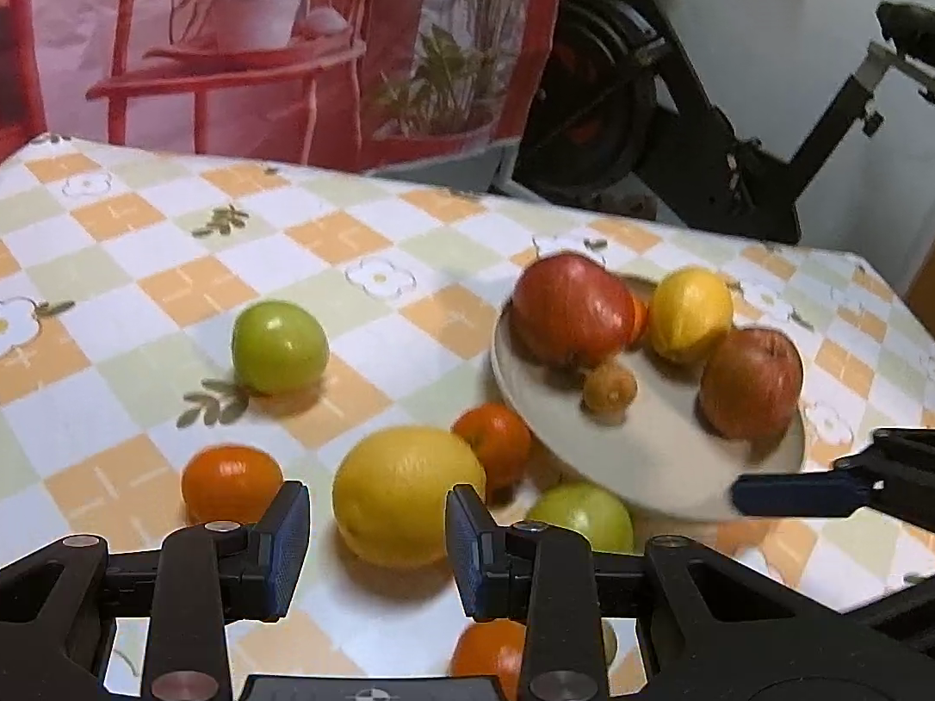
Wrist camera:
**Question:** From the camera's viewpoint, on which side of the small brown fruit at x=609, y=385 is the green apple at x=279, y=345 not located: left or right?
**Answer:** right

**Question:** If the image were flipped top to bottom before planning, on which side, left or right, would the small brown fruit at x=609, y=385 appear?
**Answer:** right

